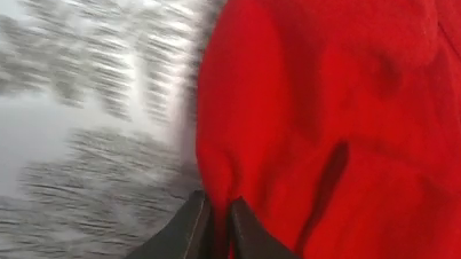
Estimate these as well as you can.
left or right to line up w/ the red t-shirt at column 380, row 77?
Answer:
right
Given the gripper's current pointing direction, how far ahead of the fingertips is the red t-shirt at column 380, row 77 (mm)? Number only.
Answer:
38
